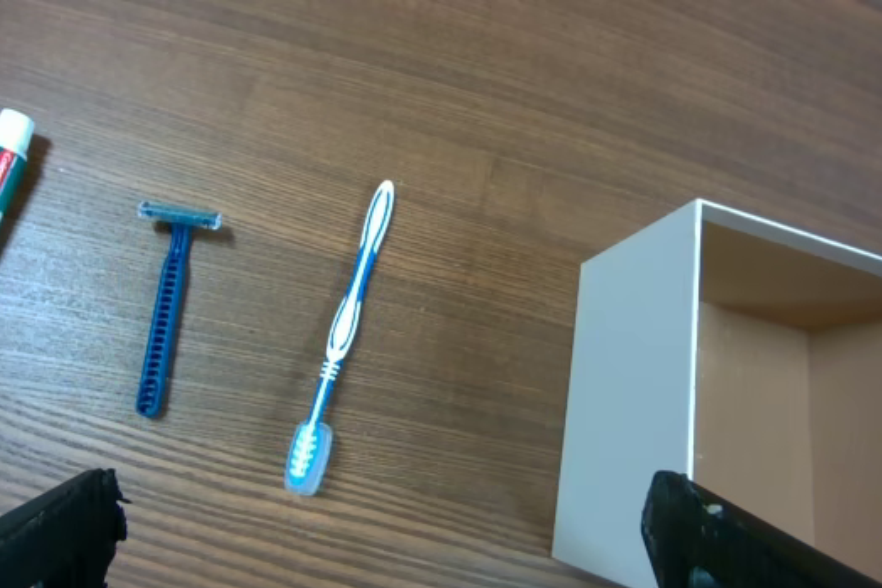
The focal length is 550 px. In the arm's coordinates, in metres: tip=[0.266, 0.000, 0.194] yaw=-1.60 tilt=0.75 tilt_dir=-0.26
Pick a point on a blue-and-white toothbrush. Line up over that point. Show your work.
Blue-and-white toothbrush: at (310, 445)
Spot straight below the gripper: (302, 470)
Offset right in the picture ≈ 0.003 m
Offset up in the picture ≈ 0.012 m
Picture right, in the arm's axes = (cos(yaw), sin(yaw)) = (cos(-1.60), sin(-1.60)) = (-0.029, -1.000)
Picture up, in the arm's axes = (-sin(yaw), cos(yaw)) = (1.000, -0.029)
Move = offset right * picture right + offset up * picture up = 0.003 * (-0.029, -1.000) + 0.012 * (1.000, -0.029) = (0.012, -0.003) m
New position = tip + move = (0.266, 0.000) + (0.012, -0.003) = (0.278, -0.003) m
Length of the move = sqrt(0.012^2 + (-0.003)^2) = 0.012 m
Already lined up (within 0.02 m)? 0.012 < 0.02, so yes
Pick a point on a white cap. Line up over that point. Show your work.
White cap: at (10, 132)
Spot straight below the gripper: (302, 470)
Offset right in the picture ≈ -0.160 m
Offset up in the picture ≈ 0.167 m
Picture right, in the arm's axes = (cos(yaw), sin(yaw)) = (cos(-1.60), sin(-1.60)) = (-0.029, -1.000)
Picture up, in the arm's axes = (-sin(yaw), cos(yaw)) = (1.000, -0.029)
Move = offset right * picture right + offset up * picture up = -0.160 * (-0.029, -1.000) + 0.167 * (1.000, -0.029) = (0.172, 0.155) m
New position = tip + move = (0.266, 0.000) + (0.172, 0.155) = (0.438, 0.155) m
Length of the move = sqrt(0.172^2 + 0.155^2) = 0.232 m
Already lined up (within 0.02 m)? 0.232 >= 0.02, so no
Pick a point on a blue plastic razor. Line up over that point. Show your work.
Blue plastic razor: at (184, 218)
Spot straight below the gripper: (302, 470)
Offset right in the picture ≈ -0.070 m
Offset up in the picture ≈ 0.130 m
Picture right, in the arm's axes = (cos(yaw), sin(yaw)) = (cos(-1.60), sin(-1.60)) = (-0.029, -1.000)
Picture up, in the arm's axes = (-sin(yaw), cos(yaw)) = (1.000, -0.029)
Move = offset right * picture right + offset up * picture up = -0.070 * (-0.029, -1.000) + 0.130 * (1.000, -0.029) = (0.132, 0.066) m
New position = tip + move = (0.266, 0.000) + (0.132, 0.066) = (0.398, 0.066) m
Length of the move = sqrt(0.132^2 + 0.066^2) = 0.148 m
Already lined up (within 0.02 m)? 0.148 >= 0.02, so no
